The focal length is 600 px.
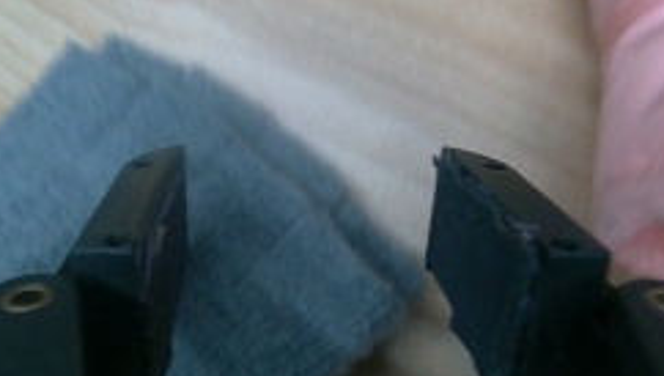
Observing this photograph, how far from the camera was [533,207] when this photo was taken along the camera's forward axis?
0.081m

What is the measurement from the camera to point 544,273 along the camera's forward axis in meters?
0.072

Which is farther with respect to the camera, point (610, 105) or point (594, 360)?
point (610, 105)

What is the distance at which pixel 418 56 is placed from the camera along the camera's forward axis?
0.143 meters

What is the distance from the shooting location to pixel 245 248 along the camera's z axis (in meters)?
0.094

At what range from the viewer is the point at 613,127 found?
0.108 m

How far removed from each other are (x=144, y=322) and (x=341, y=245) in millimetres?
45

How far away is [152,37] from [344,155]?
0.196 feet

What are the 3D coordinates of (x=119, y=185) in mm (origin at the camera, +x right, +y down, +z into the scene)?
(-30, 0, 82)

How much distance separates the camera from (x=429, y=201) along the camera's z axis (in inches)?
5.09

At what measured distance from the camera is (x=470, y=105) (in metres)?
0.138

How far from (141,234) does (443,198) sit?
0.049 metres

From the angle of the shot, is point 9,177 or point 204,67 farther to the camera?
point 204,67

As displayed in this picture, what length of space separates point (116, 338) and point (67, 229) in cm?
3.4

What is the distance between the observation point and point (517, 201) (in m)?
0.083

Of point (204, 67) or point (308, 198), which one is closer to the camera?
point (308, 198)

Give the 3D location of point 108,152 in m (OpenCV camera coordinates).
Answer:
(-0.040, -0.006, 0.103)

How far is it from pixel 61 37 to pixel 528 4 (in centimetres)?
11.7

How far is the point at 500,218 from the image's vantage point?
0.261 ft

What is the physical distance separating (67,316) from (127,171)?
0.032m

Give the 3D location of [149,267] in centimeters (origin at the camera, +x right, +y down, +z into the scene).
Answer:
(-2.2, 1.0, 7.1)

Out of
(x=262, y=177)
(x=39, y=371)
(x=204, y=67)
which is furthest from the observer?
(x=204, y=67)

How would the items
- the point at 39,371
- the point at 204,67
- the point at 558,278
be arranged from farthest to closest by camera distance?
the point at 204,67 → the point at 558,278 → the point at 39,371
